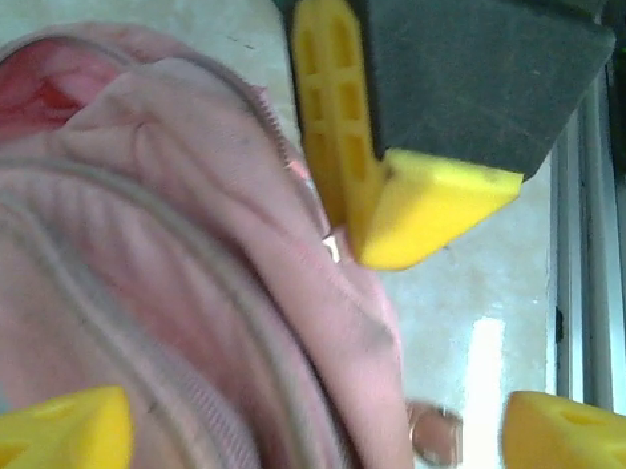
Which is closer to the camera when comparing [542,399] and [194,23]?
[542,399]

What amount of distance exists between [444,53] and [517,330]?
220 mm

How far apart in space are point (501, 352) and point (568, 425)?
206 millimetres

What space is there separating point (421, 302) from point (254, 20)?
0.773 feet

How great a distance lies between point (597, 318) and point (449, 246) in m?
0.090

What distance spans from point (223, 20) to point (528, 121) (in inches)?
12.48

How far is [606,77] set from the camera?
388 millimetres

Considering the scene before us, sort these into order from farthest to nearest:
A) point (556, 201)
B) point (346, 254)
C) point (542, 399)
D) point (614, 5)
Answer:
point (614, 5), point (556, 201), point (346, 254), point (542, 399)

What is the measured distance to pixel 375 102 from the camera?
94mm

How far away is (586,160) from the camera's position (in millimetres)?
355

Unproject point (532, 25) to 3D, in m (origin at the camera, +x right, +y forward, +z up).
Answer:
(0.041, 0.097, 0.039)

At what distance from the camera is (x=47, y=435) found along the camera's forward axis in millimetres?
73

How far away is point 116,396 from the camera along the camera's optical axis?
0.292 feet

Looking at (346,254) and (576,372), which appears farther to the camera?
(576,372)

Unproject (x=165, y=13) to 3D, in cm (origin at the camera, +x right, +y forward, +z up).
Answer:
(-10.5, 36.8, 15.7)

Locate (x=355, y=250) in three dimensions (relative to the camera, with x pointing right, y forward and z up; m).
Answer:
(0.010, 0.120, -0.004)

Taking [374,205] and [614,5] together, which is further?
[614,5]

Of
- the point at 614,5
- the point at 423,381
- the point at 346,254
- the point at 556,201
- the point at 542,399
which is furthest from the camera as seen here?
the point at 614,5

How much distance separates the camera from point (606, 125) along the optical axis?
0.366 meters

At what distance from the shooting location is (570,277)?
0.301 meters

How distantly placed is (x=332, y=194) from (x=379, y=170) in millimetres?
30

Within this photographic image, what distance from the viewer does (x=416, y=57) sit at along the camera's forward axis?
0.092 m

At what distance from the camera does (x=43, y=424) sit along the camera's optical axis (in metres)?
0.077
